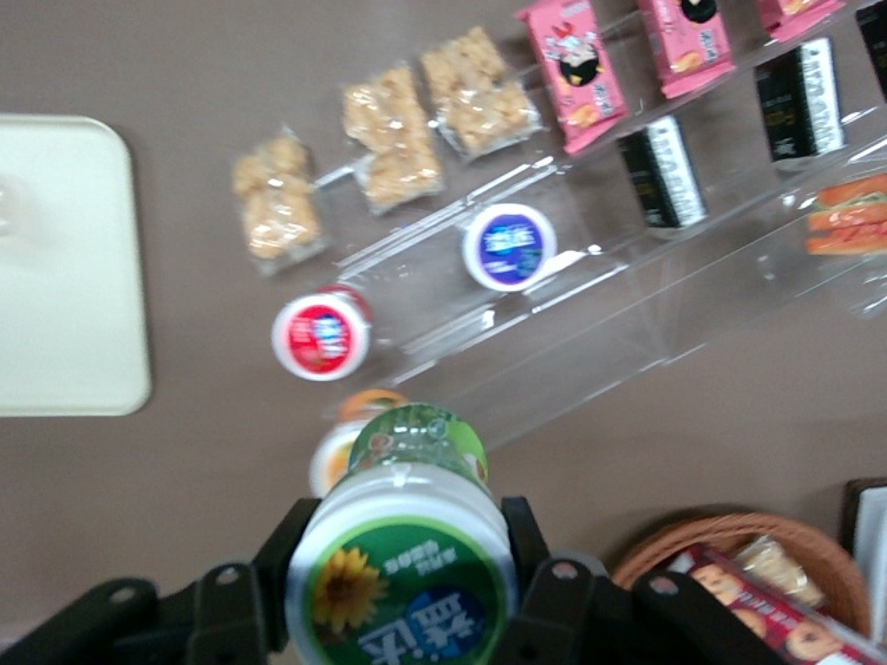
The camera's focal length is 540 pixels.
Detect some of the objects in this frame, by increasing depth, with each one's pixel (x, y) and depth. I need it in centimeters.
1. blue label white jar: [507, 247]; 33.3 cm
2. packaged sandwich: [850, 218]; 33.7 cm
3. pink snack package: [689, 38]; 41.5 cm
4. pink snack package: [586, 97]; 42.0 cm
5. white tray: [72, 319]; 48.7 cm
6. brown wicker basket: [823, 560]; 52.3 cm

